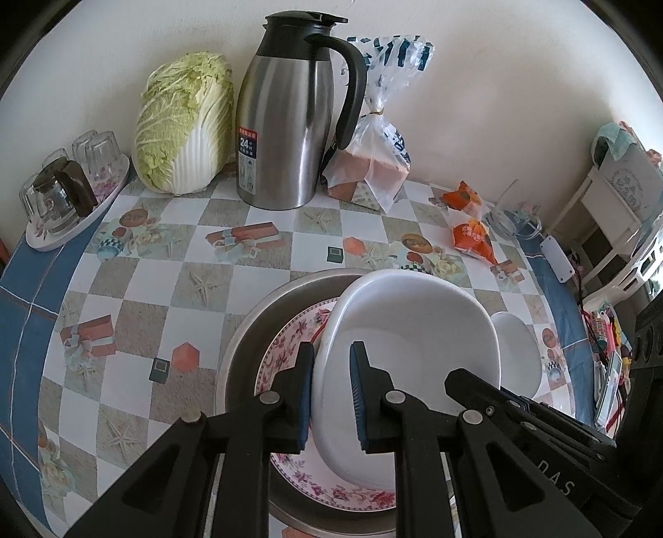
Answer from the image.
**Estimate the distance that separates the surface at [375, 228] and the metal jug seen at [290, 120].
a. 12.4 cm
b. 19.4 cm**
b

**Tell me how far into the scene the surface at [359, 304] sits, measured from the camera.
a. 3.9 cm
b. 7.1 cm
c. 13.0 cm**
c

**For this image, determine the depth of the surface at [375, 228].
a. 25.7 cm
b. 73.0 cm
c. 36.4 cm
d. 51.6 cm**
c

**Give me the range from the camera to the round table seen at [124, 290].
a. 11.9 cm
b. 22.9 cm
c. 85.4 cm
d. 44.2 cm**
b

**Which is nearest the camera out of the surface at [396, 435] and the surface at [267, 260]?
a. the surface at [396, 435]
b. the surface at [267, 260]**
a

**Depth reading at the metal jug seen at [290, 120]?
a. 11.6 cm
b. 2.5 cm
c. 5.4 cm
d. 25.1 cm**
d

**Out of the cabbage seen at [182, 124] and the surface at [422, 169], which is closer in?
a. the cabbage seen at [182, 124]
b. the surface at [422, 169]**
a

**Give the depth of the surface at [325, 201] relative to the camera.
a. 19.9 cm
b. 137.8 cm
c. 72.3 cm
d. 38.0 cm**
d

